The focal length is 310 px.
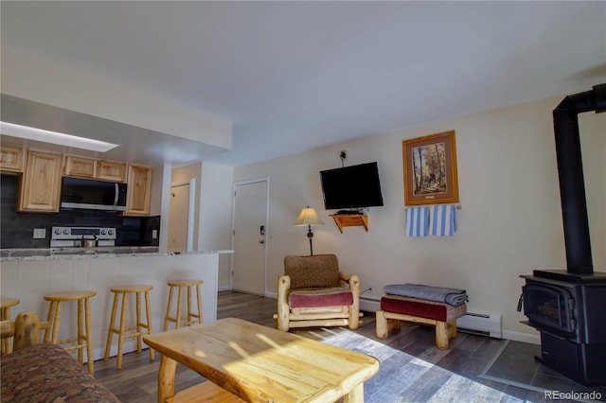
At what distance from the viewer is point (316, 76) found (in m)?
2.64

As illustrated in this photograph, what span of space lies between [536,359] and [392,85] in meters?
2.60

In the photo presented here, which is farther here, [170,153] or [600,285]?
[170,153]

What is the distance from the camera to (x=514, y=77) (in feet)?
8.80

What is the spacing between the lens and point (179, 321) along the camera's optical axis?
301 cm

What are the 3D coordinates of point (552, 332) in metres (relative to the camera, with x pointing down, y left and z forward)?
(0.97, -1.85, 2.33)

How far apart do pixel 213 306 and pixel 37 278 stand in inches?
63.3

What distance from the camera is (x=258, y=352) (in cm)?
160

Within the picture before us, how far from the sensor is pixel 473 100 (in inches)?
124

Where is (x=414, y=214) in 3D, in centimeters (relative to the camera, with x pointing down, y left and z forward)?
(15, -132, 374)

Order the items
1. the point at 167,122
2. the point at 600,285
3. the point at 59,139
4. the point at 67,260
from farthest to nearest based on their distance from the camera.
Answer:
the point at 59,139
the point at 167,122
the point at 67,260
the point at 600,285

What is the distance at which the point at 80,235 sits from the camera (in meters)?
4.48

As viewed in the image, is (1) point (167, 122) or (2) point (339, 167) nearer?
(1) point (167, 122)

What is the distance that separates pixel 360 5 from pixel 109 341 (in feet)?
10.2

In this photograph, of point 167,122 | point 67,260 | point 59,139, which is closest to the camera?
point 67,260

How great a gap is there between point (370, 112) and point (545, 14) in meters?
1.70

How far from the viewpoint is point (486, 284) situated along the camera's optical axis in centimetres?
328

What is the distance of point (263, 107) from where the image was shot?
10.7ft

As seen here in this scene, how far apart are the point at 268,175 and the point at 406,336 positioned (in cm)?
336

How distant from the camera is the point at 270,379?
1301mm

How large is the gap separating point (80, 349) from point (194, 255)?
1.27 m

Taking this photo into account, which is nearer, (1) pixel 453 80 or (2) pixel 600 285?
(2) pixel 600 285

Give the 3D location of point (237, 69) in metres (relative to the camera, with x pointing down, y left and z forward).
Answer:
(-1.06, 0.53, 2.52)
